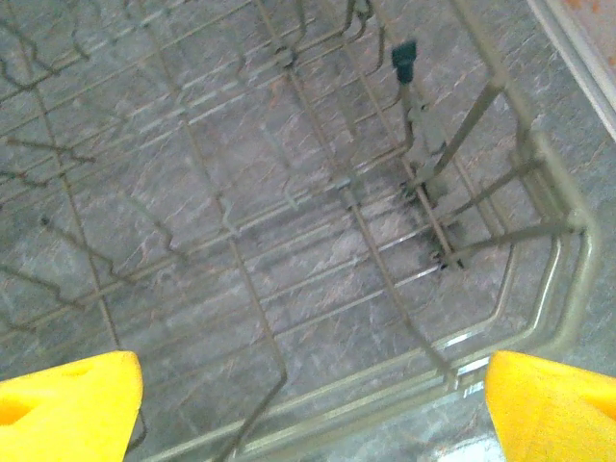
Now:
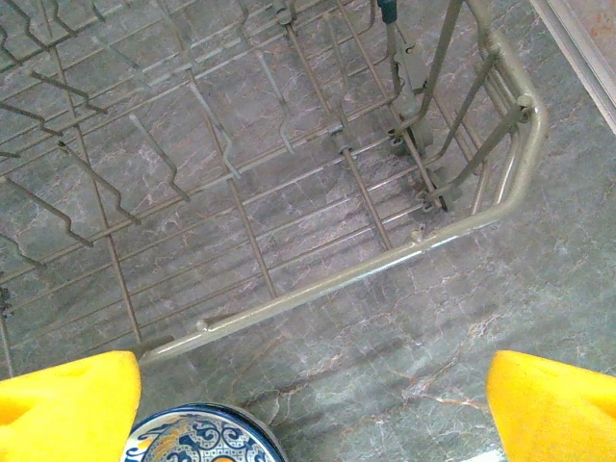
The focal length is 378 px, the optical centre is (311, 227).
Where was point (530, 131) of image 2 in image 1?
[580, 253]
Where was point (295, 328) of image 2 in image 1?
[302, 389]
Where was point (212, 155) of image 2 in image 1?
[208, 201]
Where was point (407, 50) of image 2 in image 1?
[423, 107]
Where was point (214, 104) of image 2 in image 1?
[209, 145]
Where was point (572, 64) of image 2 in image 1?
[592, 103]
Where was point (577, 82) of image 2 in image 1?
[598, 123]
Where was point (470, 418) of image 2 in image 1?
out of view
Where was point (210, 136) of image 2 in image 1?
[206, 180]
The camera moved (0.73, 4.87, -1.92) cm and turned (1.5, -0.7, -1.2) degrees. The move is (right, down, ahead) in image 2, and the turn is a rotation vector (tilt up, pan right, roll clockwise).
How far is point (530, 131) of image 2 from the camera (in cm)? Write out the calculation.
Match in image 1: (580, 253)
Lens distortion: small
Corrected for the turn = (580, 253) rotated by (-1.5, 0.7, 1.2) degrees = (587, 269)
Shift in y = 269 - 131 = 138 px
Pixels from centre = 269 - 227 = 42 px
Depth = (focal length * move down - pixels from centre * move ahead) / shift = (378 * 4.87 - 42 * (-1.92)) / 138 = (1840.86 - (-80.64)) / 138 = 1921.5 / 138 = 13.9 cm
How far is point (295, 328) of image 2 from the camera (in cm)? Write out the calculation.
Match in image 1: (302, 389)
Lens distortion: small
Corrected for the turn = (302, 389) rotated by (-1.5, 0.7, 1.2) degrees = (303, 401)
Shift in y = 401 - 328 = 73 px
Pixels from centre = 401 - 227 = 174 px
Depth = (focal length * move down - pixels from centre * move ahead) / shift = (378 * 4.87 - 174 * (-1.92)) / 73 = (1840.86 - (-334.08)) / 73 = 2174.94 / 73 = 29.8 cm
